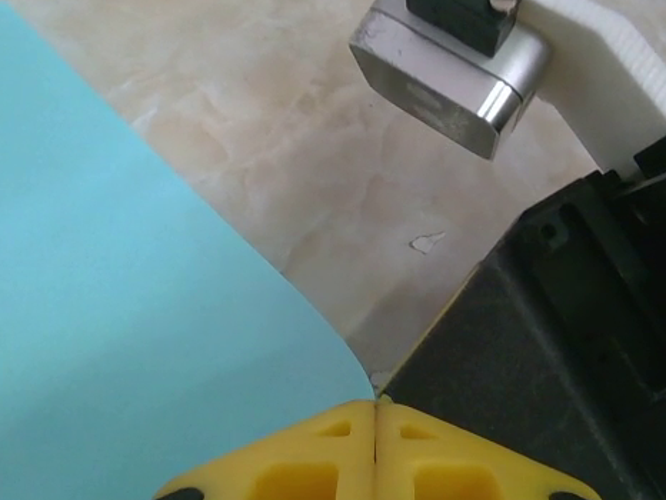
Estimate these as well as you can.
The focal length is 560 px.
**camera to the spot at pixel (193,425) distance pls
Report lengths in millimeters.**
154 millimeters

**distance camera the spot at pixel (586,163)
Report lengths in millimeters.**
252 millimeters

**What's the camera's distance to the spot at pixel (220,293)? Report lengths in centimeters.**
16.9 centimeters

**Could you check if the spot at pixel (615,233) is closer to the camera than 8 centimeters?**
No

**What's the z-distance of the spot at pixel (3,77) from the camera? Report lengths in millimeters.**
171 millimeters

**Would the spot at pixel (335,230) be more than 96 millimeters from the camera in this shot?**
Yes

